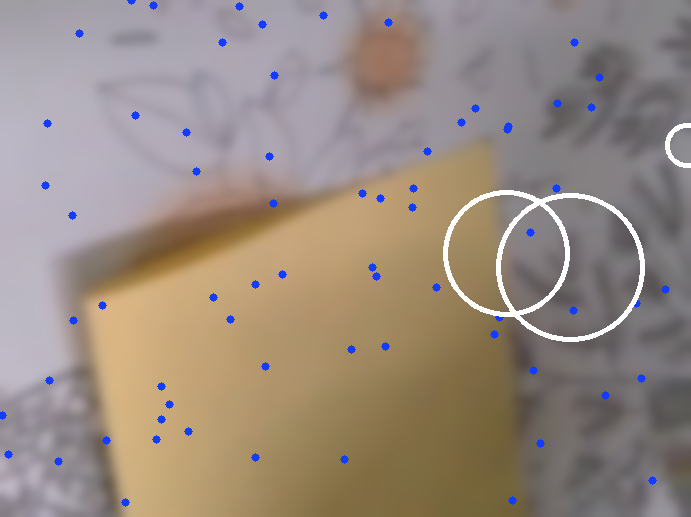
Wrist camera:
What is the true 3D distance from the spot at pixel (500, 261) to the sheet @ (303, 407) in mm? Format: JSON {"result_mm": 56}
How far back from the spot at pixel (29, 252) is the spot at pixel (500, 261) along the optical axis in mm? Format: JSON {"result_mm": 68}
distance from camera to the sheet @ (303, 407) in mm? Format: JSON {"result_mm": 194}
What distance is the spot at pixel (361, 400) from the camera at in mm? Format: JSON {"result_mm": 203}
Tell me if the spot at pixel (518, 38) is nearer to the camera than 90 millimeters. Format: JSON {"result": false}
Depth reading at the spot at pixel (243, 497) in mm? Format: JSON {"result_mm": 189}
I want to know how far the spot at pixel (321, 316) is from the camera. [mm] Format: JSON {"result_mm": 192}
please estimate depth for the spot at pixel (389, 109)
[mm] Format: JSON {"result_mm": 194}
